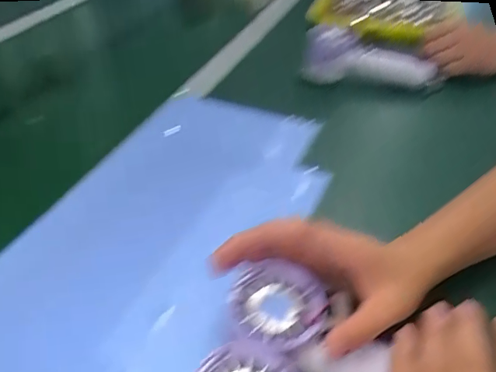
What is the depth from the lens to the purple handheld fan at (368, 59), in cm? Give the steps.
Edges: (302, 57), (441, 80)
Physical size across the line of sight ≈ 21.0 cm
Size in pixels = √((441 − 302)² + (80 − 57)²) = 141 px
Focal length ≈ 450 px
Depth = focal length × physical size ÷ size in pixels = 450 × 21.0 ÷ 141 = 67.0 cm
